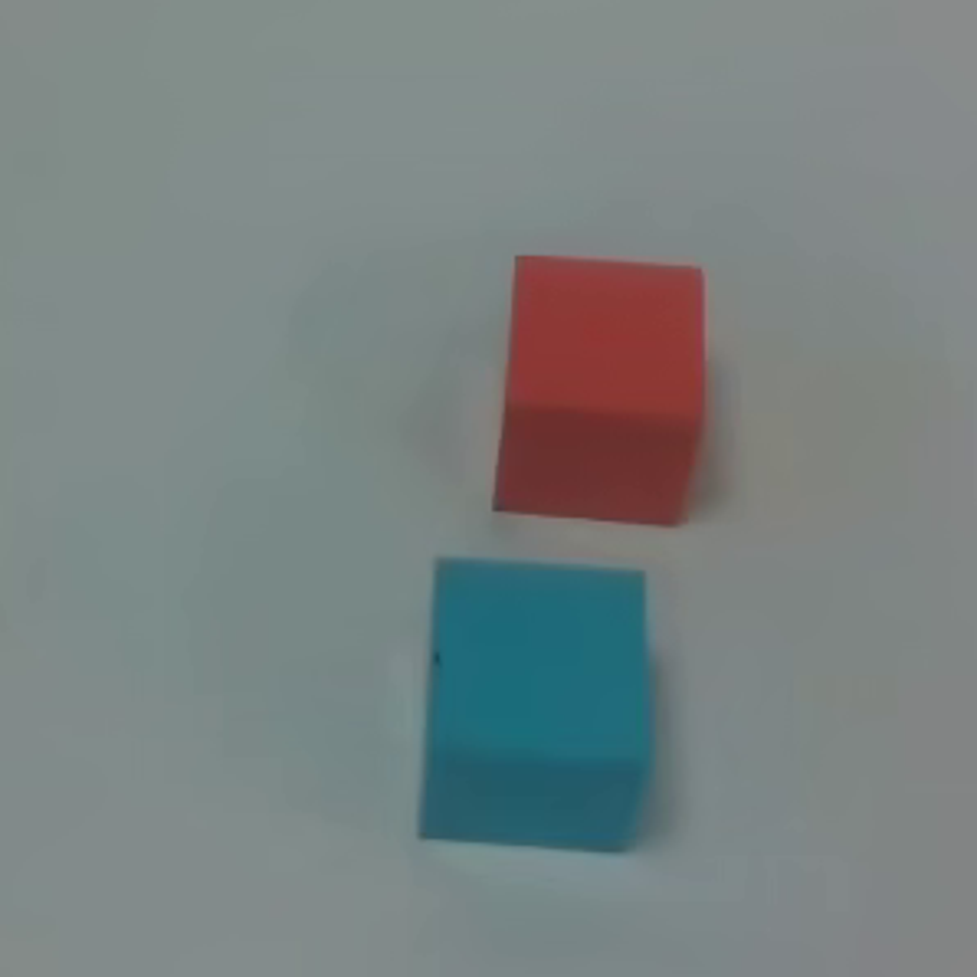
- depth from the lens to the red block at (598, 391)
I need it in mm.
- 385 millimetres
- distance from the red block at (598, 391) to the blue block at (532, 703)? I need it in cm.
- 6.9 centimetres
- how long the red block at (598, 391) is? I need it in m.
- 0.054 metres
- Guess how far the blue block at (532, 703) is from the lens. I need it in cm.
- 34.9 centimetres
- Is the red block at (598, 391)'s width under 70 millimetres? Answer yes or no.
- yes
